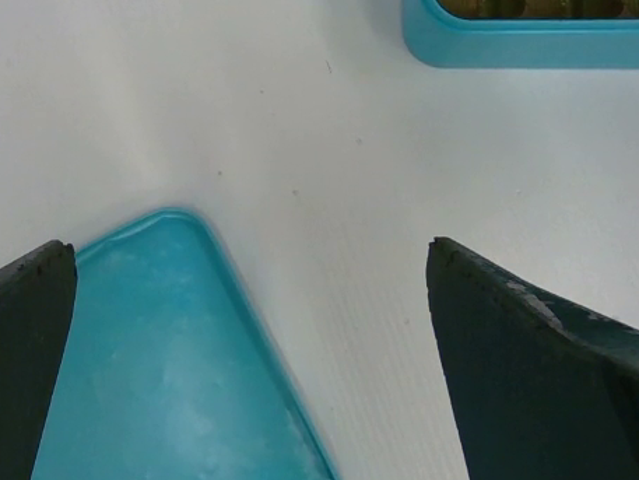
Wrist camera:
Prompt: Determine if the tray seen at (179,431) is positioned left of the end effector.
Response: yep

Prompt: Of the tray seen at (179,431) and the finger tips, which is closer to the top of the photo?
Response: The finger tips.

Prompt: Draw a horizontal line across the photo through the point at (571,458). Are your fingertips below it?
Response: Nope.

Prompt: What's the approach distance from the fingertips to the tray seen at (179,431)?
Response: Approximately 1.5 cm.

